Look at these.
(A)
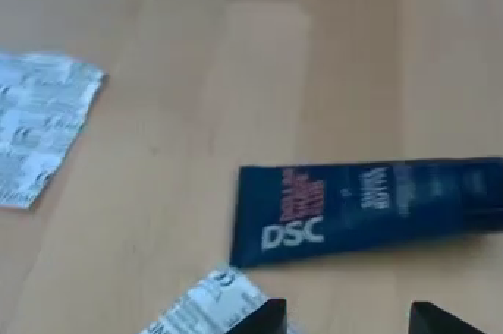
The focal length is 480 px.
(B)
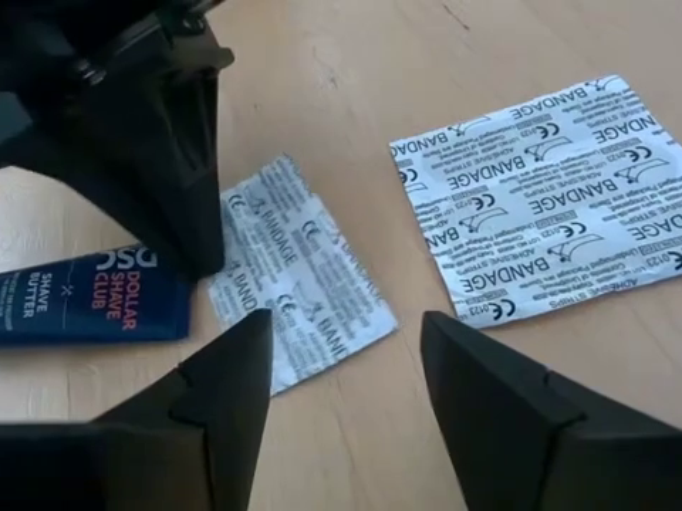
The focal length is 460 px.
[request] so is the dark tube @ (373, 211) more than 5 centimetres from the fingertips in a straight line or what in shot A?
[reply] yes
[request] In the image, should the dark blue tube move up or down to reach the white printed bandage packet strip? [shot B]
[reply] up
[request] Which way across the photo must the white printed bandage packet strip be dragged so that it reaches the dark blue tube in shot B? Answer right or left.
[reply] left
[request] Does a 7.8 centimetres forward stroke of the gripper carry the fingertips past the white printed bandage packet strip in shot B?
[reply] yes
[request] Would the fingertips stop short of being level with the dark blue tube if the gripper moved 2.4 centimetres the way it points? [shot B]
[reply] yes
